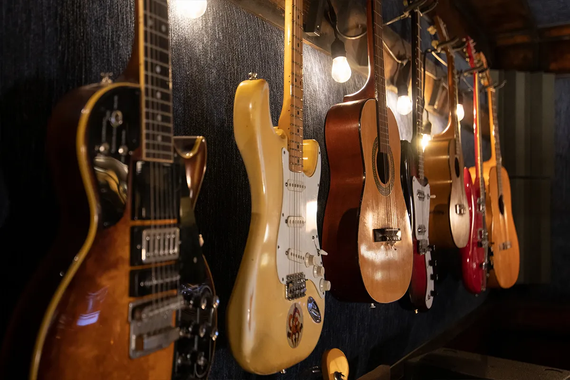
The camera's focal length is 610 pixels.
The camera's distance to the guitar neck at <416, 90> comes out to 1.68 m.
